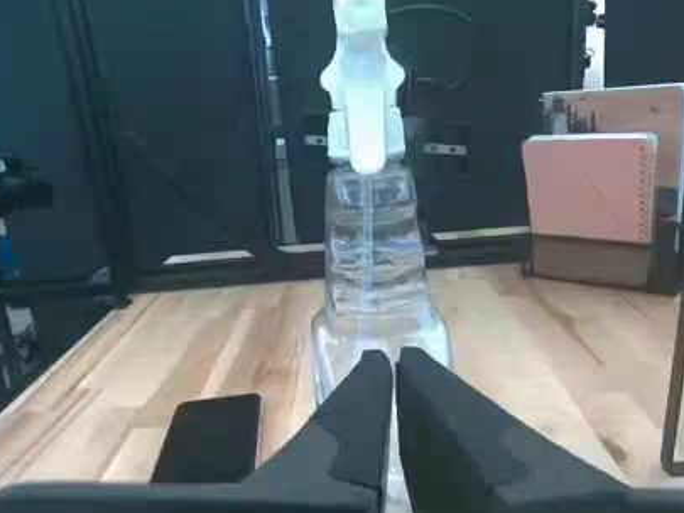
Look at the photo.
Q1. Is it the spot at pixel (580,431) or the spot at pixel (201,245) that's farther from the camera?
A1. The spot at pixel (201,245)

Q2. Which sits in front relative to the camera, the spot at pixel (134,223) or the spot at pixel (632,304)?
A2. The spot at pixel (632,304)

Q3. So how far away from us is the spot at pixel (657,323) in this picture?
A3. 54.0 centimeters

Q4. Give the depth of the spot at pixel (157,232) relative to the camera.
A4. 78.3 centimeters

Q5. depth from camera for the spot at pixel (468,237)
A5. 79.5 centimeters

